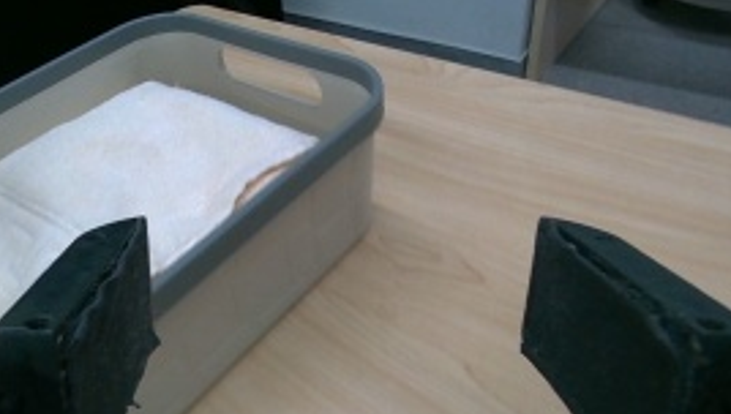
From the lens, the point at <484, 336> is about 0.28 m away.
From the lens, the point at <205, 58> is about 0.37 m away.
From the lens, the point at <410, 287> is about 0.30 m away.
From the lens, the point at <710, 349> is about 0.07 m away.
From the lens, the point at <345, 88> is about 0.31 m away.
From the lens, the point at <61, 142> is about 0.31 m away.
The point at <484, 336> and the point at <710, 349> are 0.22 m apart.
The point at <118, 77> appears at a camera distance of 0.36 m.
